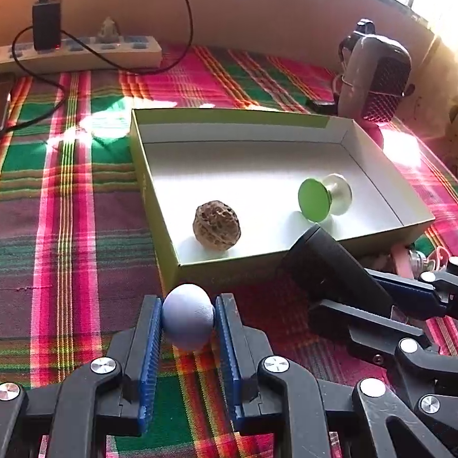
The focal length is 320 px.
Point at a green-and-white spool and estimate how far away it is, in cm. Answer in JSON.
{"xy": [323, 194], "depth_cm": 21.3}
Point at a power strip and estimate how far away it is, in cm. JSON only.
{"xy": [69, 56], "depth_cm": 33.9}
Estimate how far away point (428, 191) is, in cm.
31.5
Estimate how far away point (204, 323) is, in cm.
10.9
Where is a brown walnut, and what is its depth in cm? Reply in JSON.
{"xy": [216, 226], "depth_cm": 18.3}
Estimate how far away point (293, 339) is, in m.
0.17
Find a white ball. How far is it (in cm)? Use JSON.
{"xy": [188, 321], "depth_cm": 10.8}
